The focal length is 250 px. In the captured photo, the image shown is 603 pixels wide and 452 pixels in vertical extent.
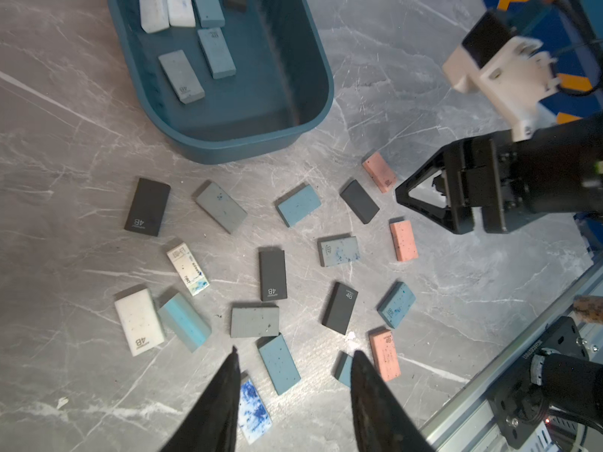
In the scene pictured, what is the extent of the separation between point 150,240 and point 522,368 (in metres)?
0.471

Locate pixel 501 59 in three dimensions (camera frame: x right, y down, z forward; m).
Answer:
(0.142, -0.111, 0.180)

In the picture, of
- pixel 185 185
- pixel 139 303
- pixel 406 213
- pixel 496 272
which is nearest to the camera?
pixel 139 303

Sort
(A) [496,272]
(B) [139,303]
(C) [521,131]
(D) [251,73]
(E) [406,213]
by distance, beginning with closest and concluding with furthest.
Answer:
(C) [521,131], (B) [139,303], (D) [251,73], (E) [406,213], (A) [496,272]

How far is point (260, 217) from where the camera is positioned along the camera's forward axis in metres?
0.261

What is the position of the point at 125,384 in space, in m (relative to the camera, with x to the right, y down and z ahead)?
(-0.142, 0.120, 0.204)

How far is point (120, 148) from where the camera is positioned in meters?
0.227

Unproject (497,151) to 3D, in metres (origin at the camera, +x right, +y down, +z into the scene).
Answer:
(0.131, -0.047, 0.171)

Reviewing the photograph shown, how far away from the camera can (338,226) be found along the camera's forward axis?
290 millimetres

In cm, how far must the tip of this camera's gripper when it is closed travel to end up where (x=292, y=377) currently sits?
16.6

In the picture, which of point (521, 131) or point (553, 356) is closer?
point (521, 131)

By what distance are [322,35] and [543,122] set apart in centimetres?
25.8

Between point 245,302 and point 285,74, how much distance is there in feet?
0.778

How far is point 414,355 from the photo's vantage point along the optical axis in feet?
0.980

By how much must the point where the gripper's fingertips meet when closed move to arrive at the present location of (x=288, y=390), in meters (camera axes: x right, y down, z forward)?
(-0.011, 0.099, 0.150)

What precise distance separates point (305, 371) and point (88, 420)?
0.580ft

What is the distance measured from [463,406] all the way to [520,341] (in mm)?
132

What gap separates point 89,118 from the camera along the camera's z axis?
0.728ft

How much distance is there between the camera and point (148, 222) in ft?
0.712

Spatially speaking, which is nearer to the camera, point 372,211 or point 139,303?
point 139,303

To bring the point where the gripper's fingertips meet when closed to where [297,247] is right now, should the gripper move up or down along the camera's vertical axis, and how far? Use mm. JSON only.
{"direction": "up", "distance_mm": 28}

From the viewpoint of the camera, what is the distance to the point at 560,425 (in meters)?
0.355

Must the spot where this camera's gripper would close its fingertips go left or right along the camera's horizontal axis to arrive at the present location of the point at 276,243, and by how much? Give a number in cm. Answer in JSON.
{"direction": "left", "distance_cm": 2.5}

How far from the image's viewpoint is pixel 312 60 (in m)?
0.247

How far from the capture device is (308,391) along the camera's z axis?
252 mm

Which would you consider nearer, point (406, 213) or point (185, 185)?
point (185, 185)
